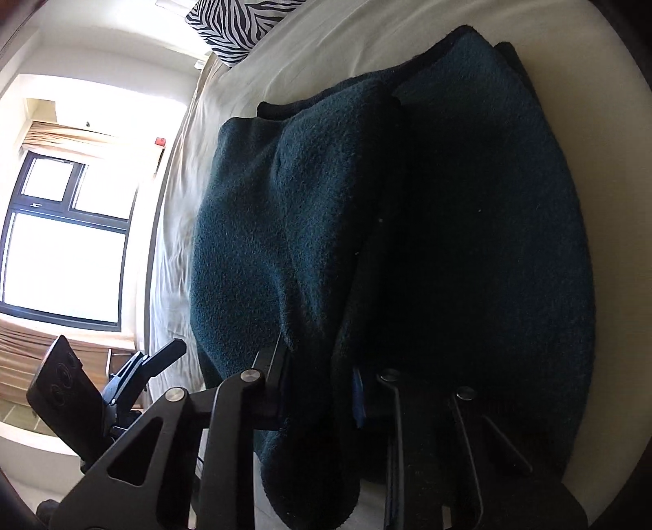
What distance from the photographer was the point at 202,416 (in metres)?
0.064

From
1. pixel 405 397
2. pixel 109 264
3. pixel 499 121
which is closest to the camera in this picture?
pixel 405 397

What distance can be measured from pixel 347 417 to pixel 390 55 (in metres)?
0.226

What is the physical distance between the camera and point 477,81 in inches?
3.63

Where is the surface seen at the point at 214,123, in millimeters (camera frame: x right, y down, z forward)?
(-215, -291, 431)

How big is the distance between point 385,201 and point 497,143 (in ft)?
0.221

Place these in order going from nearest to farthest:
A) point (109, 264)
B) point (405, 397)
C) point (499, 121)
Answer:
point (405, 397), point (499, 121), point (109, 264)

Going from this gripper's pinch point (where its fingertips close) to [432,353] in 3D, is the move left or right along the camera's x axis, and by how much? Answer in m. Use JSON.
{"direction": "right", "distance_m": 0.052}

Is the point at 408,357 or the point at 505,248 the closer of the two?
the point at 505,248

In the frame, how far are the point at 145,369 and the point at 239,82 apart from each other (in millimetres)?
504

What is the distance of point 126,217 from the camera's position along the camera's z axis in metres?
2.115

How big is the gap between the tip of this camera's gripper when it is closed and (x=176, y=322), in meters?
0.378

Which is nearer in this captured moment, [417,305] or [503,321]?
[503,321]

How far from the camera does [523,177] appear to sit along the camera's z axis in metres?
0.080

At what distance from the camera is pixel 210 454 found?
43 millimetres

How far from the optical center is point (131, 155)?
1982 millimetres

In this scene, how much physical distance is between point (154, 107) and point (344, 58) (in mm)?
2310

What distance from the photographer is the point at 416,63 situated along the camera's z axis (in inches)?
4.68

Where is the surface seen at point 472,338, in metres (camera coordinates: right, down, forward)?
(0.068, 0.032, 0.092)

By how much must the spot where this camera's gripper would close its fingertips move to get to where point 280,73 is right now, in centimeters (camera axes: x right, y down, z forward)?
(-4.9, -28.0, 12.3)

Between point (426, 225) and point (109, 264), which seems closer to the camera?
point (426, 225)

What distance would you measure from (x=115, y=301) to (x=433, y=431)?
2877 millimetres

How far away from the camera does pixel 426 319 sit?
10.9 cm

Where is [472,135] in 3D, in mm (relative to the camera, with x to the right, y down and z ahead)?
(77, -65, 97)

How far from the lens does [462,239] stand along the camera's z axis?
10.1 centimetres

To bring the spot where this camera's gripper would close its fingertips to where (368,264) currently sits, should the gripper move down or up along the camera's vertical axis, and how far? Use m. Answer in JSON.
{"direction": "up", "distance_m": 0.036}

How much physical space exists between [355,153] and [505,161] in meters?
0.072
